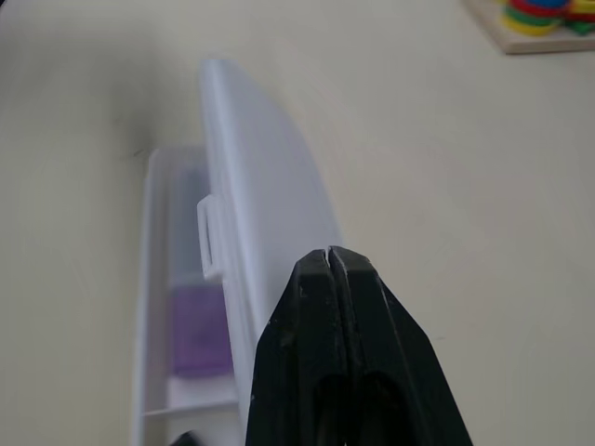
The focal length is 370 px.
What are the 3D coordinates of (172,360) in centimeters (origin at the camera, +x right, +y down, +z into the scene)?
(-5.5, 6.2, 16.5)

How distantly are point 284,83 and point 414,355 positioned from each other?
0.271 metres

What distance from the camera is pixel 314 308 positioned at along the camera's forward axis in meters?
0.068

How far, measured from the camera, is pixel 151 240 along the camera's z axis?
199 mm

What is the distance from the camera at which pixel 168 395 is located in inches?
6.38

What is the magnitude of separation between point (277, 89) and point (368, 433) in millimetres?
270

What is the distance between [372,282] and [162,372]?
0.131 m

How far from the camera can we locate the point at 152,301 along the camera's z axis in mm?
180

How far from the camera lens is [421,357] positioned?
2.42 inches

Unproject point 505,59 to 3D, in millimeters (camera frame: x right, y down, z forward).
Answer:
(204, -160, 348)

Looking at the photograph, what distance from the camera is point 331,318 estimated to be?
6.6cm

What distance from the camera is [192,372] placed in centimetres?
16.1

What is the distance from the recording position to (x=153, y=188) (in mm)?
220

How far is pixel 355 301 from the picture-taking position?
0.221 ft

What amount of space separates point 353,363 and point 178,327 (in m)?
0.129

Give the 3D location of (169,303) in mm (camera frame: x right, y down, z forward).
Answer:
(-59, 38, 176)

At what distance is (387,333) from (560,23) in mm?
434

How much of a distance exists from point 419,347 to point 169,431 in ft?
0.448
